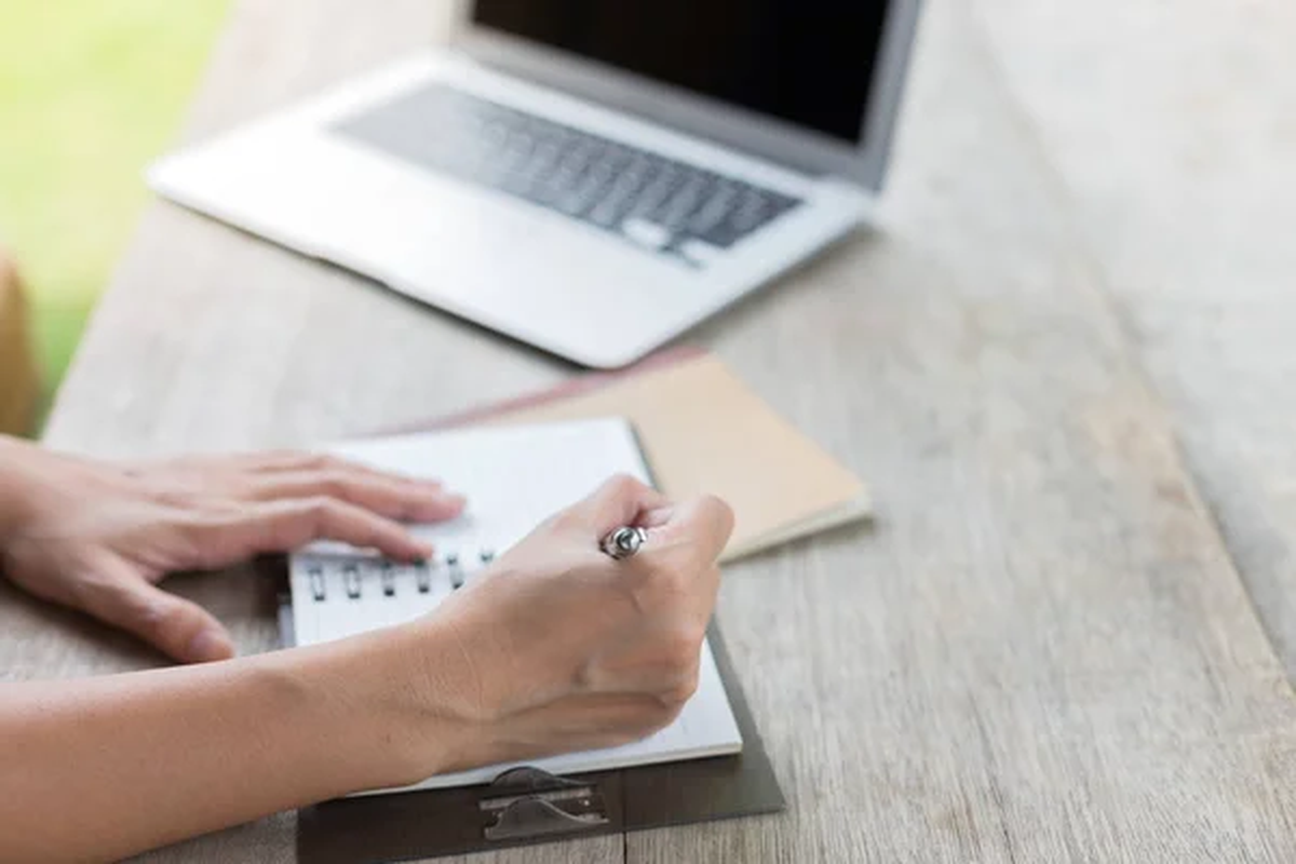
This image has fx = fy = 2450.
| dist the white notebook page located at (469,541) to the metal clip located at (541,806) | 14 centimetres |
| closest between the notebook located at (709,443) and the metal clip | the metal clip |
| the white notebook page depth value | 94 centimetres |
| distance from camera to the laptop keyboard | 117 centimetres |
